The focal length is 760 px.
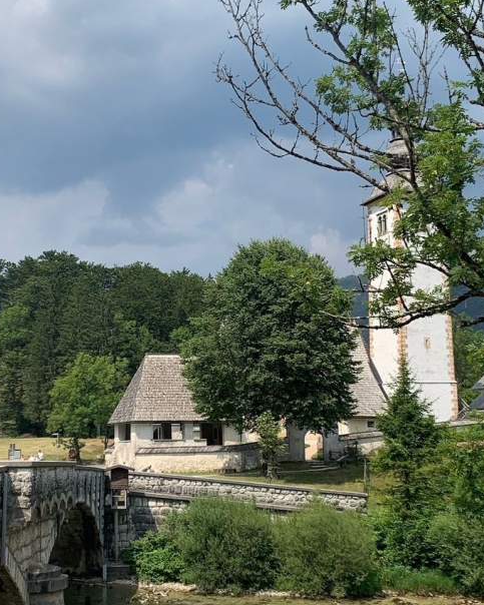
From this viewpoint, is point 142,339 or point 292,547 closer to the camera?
point 292,547

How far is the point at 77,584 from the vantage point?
29.2 m

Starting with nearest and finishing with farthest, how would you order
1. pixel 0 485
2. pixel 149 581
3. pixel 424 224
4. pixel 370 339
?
pixel 424 224 → pixel 0 485 → pixel 149 581 → pixel 370 339

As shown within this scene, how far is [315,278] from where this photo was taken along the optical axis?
31.3 feet

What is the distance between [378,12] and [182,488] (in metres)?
25.4

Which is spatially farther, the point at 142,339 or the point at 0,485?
the point at 142,339

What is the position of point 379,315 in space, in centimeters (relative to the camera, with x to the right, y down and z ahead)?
(162, 16, 910)

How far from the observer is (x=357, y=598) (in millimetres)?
26170

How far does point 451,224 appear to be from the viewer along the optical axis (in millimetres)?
8307

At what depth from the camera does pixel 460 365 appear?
6926 centimetres

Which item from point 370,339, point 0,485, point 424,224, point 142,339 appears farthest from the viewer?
point 142,339

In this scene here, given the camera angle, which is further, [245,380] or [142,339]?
[142,339]

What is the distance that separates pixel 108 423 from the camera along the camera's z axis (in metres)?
49.3

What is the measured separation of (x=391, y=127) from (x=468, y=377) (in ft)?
197

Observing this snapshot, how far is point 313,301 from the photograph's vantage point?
31.8 feet

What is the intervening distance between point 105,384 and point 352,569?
3289 centimetres

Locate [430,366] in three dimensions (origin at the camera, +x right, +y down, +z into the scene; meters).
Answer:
(11.22, 3.84, 45.90)

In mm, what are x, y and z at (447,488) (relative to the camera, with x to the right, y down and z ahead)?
(6529, 5925, 24162)

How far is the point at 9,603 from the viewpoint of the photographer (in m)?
18.0

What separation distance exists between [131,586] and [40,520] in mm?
10954

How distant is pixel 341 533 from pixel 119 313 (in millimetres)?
50470

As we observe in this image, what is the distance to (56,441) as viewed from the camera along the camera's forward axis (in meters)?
57.7

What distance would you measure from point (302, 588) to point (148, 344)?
47.4 metres
